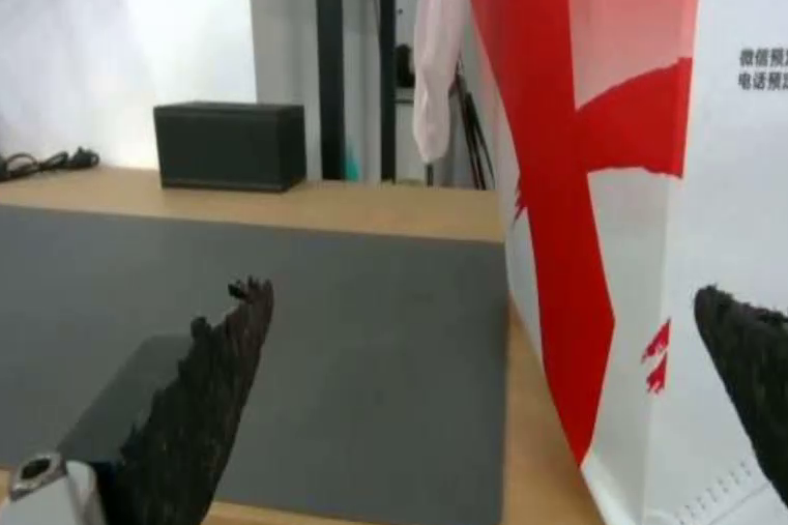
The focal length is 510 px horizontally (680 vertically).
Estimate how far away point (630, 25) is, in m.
0.19
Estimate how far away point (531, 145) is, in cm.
23.9
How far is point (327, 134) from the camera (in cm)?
103.2
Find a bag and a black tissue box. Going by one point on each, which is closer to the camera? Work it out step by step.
Bag: at (709, 105), depth ~ 18.7 cm
Black tissue box: at (212, 144), depth ~ 79.4 cm
Comparison: 18.7 < 79.4
Closer to the camera: bag
